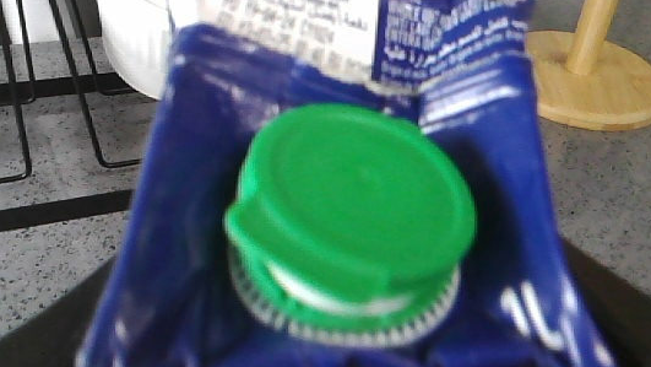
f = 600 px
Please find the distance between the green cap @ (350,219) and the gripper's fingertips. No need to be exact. 0.05 m
